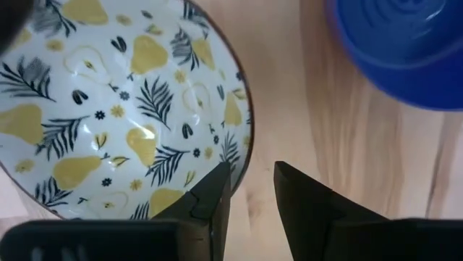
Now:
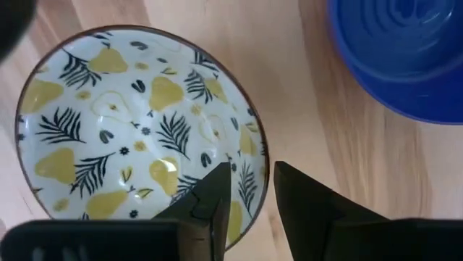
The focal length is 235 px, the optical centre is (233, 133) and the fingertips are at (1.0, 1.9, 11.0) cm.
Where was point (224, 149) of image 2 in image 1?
[208, 120]
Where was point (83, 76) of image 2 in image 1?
[55, 22]
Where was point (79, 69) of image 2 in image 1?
[50, 13]
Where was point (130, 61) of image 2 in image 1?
[111, 12]
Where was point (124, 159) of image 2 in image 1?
[99, 123]
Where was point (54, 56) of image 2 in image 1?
out of view
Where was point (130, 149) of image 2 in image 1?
[106, 114]
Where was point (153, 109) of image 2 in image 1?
[134, 72]
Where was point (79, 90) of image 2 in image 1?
[50, 38]
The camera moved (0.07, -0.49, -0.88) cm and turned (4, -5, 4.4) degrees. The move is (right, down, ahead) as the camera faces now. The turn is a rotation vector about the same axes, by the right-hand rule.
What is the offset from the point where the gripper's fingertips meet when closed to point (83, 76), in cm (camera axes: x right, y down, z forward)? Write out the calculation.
In image 1: (55, 22)
Lens distortion: small
Without the rotation = (55, 22) rotated by (-4, 5, -4.4) degrees = (83, 59)
Parallax in y = 59 - 76 = -17 px
Pixels from centre = 59 - 133 = -74 px
Depth = (focal length × move down - pixels from centre × move ahead) / parallax = (235 × (-0.49) - (-74) × (-0.88)) / (-17) = (-115.15 - 65.12) / (-17) = -180.27 / (-17) = 10.6 cm
Right of the camera = (x - centre x) × depth / focal length = (83 - 233) × 10.6 / 235 = -6.8 cm
Down from the camera = (y - centre y) × depth / focal length = (76 - 133) × 10.6 / 235 = -2.6 cm
Offset = (right, down, depth) - fingertips = (-6.8, -2.6, 10.6) - (1.0, 1.9, 11.0) = (-7.8, -4.5, -0.4) cm
Is that point where the fingertips would close? no
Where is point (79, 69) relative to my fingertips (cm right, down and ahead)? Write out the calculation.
In image 1: (50, 13)
Lens distortion: small
Without the rotation = (50, 13) rotated by (-4, 5, -4.4) degrees = (78, 52)
Parallax in y = 52 - 69 = -17 px
Pixels from centre = 52 - 133 = -81 px
Depth = (focal length × move down - pixels from centre × move ahead) / parallax = (235 × (-0.49) - (-81) × (-0.88)) / (-17) = (-115.15 - 71.28) / (-17) = -186.43 / (-17) = 11.0 cm
Right of the camera = (x - centre x) × depth / focal length = (79 - 233) × 11.0 / 235 = -7.2 cm
Down from the camera = (y - centre y) × depth / focal length = (69 - 133) × 11.0 / 235 = -3.0 cm
Offset = (right, down, depth) - fingertips = (-7.2, -3.0, 11.0) - (1.0, 1.9, 11.0) = (-8.2, -4.9, 0.0) cm
Is that point where the fingertips would close? no
